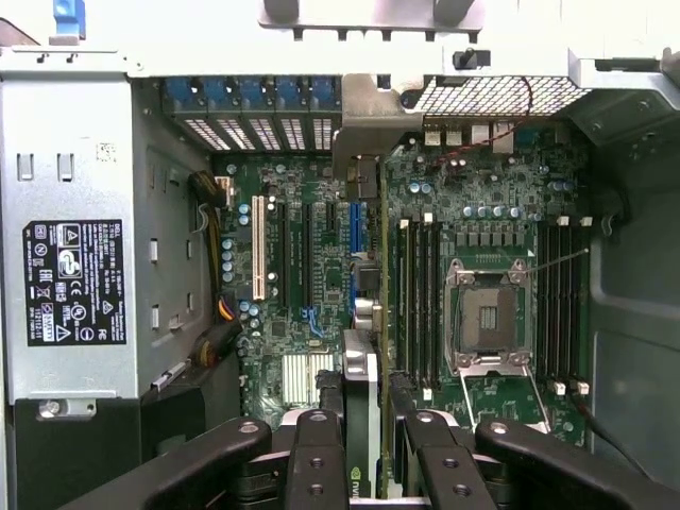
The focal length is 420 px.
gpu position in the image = (361, 367)
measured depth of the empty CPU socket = 36 cm.
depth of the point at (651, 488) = 8 cm.
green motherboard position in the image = (296, 319)
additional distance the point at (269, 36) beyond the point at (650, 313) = 7 cm.
